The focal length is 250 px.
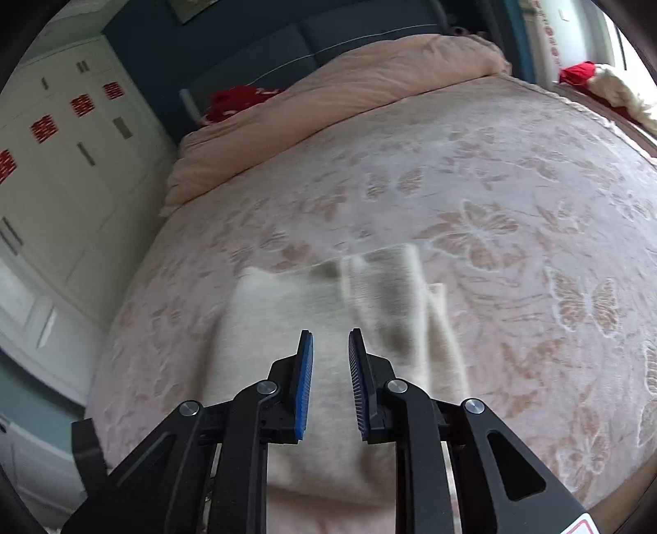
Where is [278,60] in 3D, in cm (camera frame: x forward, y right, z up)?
(119.1, -33.2, 140.8)

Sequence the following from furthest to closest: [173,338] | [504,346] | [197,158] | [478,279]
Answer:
[197,158], [173,338], [478,279], [504,346]

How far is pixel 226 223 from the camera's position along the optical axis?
0.672m

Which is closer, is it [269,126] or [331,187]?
[331,187]

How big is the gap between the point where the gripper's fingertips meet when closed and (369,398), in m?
0.053

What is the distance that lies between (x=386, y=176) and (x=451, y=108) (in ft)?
1.420

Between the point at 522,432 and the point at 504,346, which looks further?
the point at 504,346

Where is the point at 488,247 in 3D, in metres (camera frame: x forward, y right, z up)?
(0.284, 0.207, 0.039)

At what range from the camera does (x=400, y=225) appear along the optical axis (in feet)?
1.264

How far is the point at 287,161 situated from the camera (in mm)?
773

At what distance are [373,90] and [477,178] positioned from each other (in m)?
0.641

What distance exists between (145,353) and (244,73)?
5.706 ft

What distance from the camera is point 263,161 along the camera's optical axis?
0.877 metres

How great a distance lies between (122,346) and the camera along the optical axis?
1.861 ft

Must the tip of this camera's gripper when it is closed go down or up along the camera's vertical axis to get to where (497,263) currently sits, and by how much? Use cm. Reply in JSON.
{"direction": "up", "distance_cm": 5.4}

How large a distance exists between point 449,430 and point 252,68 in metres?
1.932

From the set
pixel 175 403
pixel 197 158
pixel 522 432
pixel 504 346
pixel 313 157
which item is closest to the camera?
pixel 522 432

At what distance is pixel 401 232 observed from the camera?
0.373 m

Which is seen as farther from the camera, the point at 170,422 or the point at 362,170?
the point at 362,170

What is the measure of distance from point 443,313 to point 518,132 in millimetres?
551

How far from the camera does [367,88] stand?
29.43 inches

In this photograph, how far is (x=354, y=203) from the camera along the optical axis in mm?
471

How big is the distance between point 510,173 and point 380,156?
30.4 cm

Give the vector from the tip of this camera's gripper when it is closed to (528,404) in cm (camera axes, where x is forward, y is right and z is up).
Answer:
(2.9, 18.1, -8.0)

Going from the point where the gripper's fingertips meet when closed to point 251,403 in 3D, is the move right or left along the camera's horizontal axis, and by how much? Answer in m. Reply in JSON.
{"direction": "left", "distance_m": 0.026}

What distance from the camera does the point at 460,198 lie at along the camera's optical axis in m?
0.365

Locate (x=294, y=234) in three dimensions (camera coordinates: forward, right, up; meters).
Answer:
(0.488, -0.067, 0.083)
